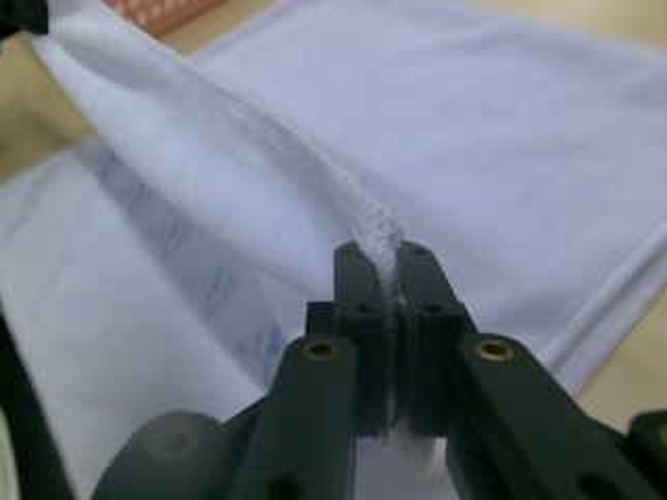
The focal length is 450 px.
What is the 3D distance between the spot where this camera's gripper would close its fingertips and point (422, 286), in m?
0.026

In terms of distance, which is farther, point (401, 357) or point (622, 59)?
point (622, 59)

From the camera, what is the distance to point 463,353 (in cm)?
6.9

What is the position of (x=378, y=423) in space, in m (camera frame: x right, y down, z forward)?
(0.008, 0.032, 0.082)

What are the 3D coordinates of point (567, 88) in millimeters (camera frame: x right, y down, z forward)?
(152, -105, 291)

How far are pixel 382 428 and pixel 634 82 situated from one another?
0.995 ft

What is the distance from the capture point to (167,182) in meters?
0.186

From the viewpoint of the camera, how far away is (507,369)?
6.4cm

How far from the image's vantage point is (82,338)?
0.243 m

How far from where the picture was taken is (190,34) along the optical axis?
44.6 centimetres

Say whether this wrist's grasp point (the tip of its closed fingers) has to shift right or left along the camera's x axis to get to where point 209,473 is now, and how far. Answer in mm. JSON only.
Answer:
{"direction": "left", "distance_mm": 24}

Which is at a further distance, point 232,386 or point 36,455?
point 36,455

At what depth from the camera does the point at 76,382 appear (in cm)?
22.7

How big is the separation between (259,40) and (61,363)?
31.4cm

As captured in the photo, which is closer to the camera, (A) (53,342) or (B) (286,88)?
(A) (53,342)

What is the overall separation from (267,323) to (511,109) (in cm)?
20.5

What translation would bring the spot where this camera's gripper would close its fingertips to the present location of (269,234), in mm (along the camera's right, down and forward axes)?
(-32, -12, 44)

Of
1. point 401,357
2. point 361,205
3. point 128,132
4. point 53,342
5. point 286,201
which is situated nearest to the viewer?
point 401,357

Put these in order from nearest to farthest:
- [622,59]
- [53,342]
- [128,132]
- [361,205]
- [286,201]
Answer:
[361,205]
[286,201]
[128,132]
[53,342]
[622,59]

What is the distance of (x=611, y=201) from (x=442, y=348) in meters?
0.204

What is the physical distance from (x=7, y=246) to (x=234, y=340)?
0.190 meters

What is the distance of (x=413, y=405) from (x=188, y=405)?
0.520 ft

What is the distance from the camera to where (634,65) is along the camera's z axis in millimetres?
291

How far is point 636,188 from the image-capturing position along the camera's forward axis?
0.233m

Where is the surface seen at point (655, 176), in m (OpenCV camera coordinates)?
(0.170, -0.039, 0.235)

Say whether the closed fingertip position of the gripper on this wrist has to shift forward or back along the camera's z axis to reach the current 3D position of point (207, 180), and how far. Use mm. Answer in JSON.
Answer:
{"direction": "forward", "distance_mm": 63}

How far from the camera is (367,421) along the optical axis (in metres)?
0.081
